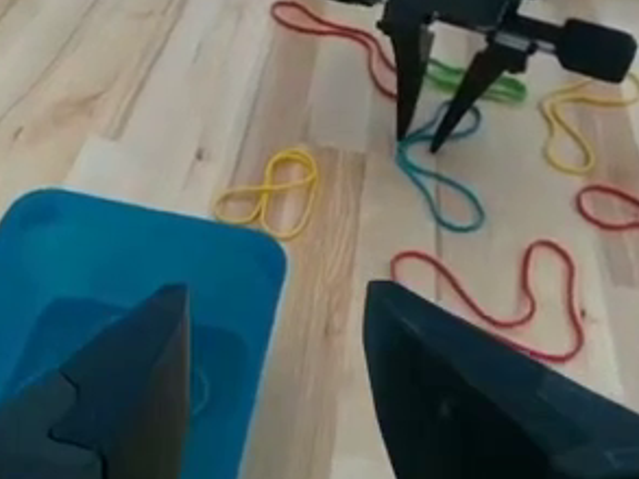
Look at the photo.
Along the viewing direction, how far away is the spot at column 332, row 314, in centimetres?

37.1 centimetres.

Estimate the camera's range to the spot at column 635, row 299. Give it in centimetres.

40.9 centimetres.

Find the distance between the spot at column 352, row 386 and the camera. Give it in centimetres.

34.6 centimetres.

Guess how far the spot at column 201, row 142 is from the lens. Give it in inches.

17.6 inches.

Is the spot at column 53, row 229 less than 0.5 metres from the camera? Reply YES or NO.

YES.

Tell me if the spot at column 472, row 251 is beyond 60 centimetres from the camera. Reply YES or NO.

NO.

